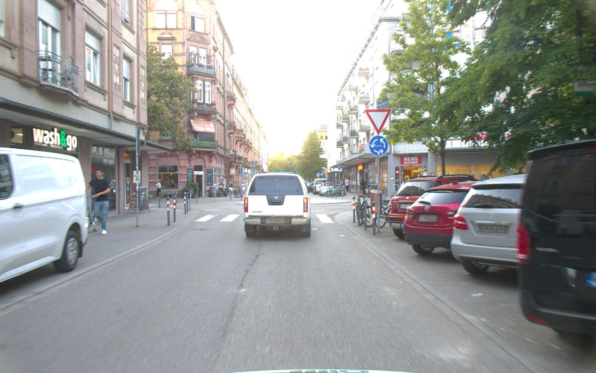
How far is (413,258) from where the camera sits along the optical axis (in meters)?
10.2

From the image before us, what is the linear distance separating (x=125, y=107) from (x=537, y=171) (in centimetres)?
2184

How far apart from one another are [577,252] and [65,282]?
6.92 meters

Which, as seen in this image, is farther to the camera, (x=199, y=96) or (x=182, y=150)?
(x=199, y=96)

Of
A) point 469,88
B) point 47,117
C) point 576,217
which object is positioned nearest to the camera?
point 576,217

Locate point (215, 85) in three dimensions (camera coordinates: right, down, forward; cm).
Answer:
(-918, -981, 5254)

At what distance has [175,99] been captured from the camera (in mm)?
48080

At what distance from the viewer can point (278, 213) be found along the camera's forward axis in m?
13.3

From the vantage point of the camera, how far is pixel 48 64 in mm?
16407

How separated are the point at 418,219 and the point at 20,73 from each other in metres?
11.8

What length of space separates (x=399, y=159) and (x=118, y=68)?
2681 centimetres

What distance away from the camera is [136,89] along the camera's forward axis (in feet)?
82.6

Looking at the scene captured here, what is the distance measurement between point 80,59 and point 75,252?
11620 millimetres

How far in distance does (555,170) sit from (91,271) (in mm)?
7268

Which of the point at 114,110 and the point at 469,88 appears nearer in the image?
the point at 469,88

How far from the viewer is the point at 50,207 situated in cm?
758

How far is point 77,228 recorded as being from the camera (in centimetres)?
903

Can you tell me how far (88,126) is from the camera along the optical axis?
15958 mm

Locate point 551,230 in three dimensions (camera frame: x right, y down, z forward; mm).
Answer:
(2163, 390, 4355)

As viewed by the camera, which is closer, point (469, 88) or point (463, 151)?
point (469, 88)

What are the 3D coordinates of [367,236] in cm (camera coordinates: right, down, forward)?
(180, 142, 1404)

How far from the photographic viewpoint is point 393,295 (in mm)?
6911

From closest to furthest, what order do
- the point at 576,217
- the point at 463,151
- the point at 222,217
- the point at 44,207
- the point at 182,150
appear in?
the point at 576,217 < the point at 44,207 < the point at 222,217 < the point at 463,151 < the point at 182,150
